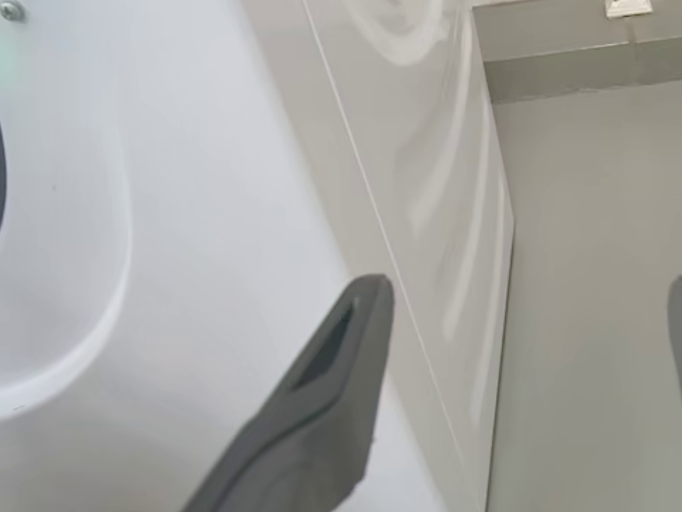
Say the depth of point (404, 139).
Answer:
39.4cm
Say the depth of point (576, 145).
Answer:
85.0cm
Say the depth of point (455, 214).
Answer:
49.6cm
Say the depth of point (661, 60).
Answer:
88.1cm
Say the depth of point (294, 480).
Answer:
7.5cm
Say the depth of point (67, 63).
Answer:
29.3cm
